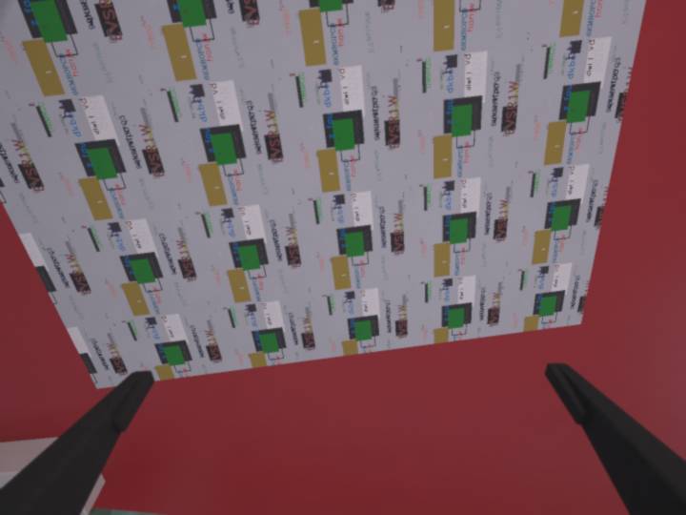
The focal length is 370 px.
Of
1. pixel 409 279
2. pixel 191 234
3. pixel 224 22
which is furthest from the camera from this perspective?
pixel 409 279

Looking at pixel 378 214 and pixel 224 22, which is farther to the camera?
pixel 378 214

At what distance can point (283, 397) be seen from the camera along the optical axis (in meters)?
0.238

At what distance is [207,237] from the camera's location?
0.623ft

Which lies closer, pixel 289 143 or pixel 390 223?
pixel 289 143

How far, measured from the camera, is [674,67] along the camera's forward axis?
0.566 ft

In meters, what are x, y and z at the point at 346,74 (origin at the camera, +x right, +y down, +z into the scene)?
(0.001, -0.080, 0.163)

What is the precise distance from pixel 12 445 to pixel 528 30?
14.35 inches

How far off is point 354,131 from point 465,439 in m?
0.226

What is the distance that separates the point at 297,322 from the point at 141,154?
11.6cm

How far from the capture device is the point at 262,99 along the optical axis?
0.165 metres

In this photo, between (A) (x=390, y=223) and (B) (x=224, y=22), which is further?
(A) (x=390, y=223)

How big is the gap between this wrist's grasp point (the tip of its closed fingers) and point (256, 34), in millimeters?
139

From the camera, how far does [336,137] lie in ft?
0.571

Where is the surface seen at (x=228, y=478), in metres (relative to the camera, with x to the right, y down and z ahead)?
(-0.082, 0.157, 0.266)

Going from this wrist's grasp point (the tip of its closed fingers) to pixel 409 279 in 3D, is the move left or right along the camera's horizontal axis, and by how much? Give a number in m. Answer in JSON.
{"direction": "right", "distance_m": 0.036}

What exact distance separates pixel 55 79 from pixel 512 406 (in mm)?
312

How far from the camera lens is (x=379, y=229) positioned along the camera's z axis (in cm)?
19.5

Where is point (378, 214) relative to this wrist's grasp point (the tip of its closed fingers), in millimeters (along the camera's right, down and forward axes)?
(17, -54, 87)

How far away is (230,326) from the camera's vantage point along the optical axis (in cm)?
21.3

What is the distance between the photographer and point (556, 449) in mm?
280

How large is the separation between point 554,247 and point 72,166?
0.246m

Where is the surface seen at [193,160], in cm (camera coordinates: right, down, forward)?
(-6.9, -4.5, 17.4)

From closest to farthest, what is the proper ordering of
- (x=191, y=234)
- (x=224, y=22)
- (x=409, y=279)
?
(x=224, y=22)
(x=191, y=234)
(x=409, y=279)

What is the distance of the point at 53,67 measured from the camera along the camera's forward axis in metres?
0.154

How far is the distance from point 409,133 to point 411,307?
0.097 meters
